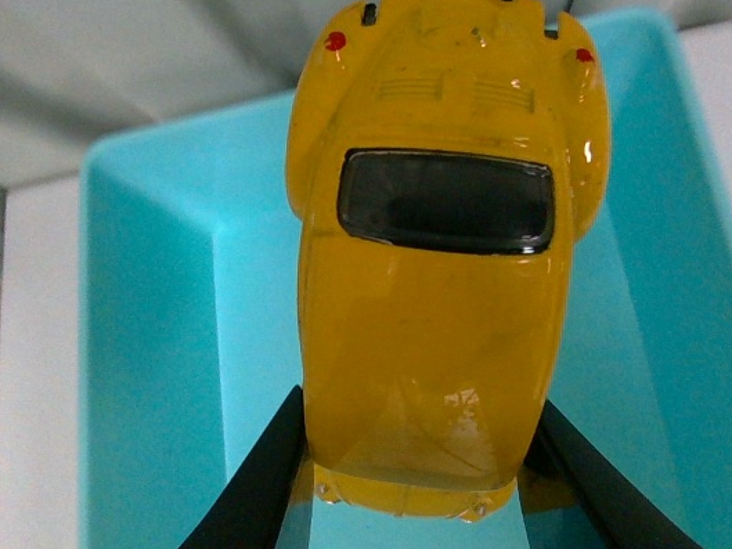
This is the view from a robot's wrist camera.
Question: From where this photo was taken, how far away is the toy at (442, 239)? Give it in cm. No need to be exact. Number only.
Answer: 7

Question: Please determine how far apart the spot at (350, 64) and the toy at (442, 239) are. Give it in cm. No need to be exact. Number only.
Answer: 3

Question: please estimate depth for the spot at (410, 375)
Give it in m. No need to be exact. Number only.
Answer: 0.07

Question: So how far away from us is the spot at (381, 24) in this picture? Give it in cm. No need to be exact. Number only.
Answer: 8

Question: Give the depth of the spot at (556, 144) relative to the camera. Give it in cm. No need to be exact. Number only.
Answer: 7

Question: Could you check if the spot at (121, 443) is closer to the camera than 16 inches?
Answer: Yes

